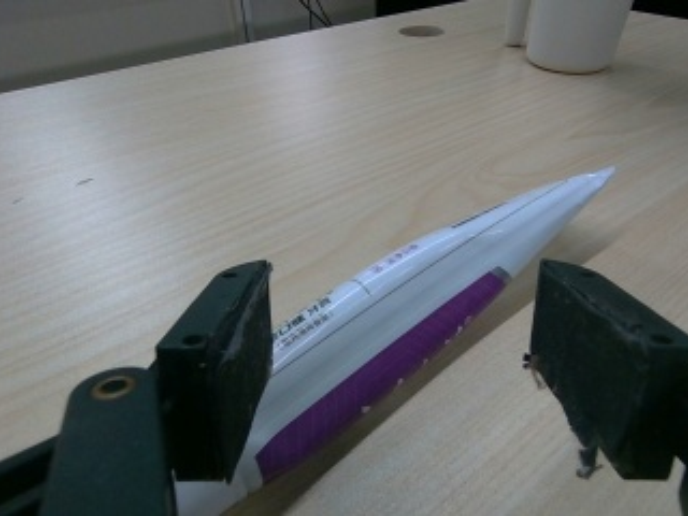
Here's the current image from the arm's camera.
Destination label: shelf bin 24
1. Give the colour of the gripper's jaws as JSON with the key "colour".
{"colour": "black"}
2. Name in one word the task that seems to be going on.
Grasping
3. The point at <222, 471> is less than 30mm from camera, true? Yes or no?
No.
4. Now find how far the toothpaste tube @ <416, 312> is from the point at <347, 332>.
Approximately 24mm.
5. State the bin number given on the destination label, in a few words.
Bin 24
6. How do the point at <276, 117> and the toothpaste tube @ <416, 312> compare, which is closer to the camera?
The toothpaste tube @ <416, 312>.
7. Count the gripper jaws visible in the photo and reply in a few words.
Two jaws
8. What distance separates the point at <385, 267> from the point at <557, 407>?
Approximately 68mm.
